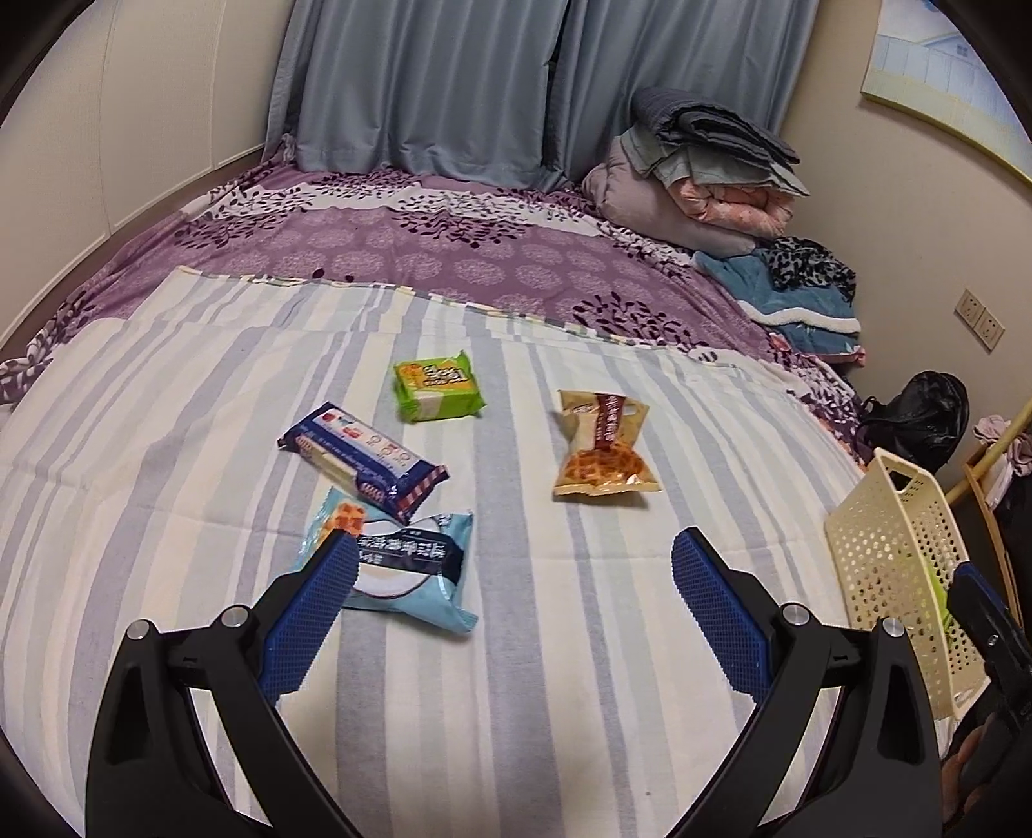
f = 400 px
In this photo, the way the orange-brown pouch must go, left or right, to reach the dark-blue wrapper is left.
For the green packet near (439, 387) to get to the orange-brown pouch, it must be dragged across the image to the right.
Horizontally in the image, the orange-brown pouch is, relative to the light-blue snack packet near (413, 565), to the right.
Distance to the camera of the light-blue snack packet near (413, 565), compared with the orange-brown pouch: closer.
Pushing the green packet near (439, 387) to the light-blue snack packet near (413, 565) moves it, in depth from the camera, closer
